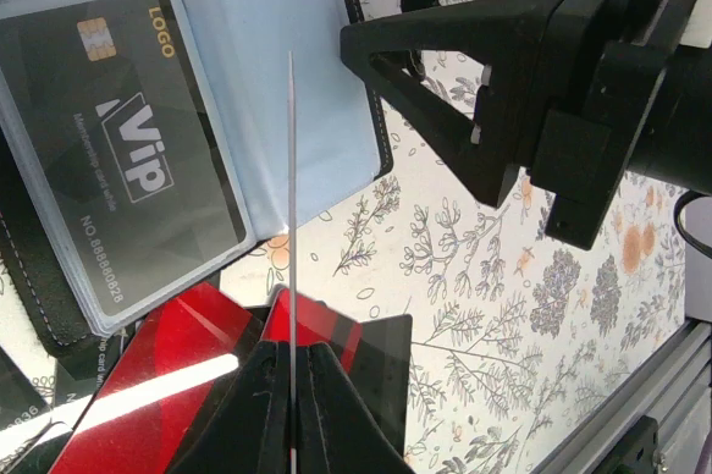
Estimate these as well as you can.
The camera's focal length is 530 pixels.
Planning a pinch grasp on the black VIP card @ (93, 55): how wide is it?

5.2 centimeters

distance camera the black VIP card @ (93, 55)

14.8 centimeters

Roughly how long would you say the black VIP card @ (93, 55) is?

8.6 centimeters

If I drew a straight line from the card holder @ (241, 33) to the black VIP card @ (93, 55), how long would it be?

4.9 centimeters

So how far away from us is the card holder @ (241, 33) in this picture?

17.3 centimeters

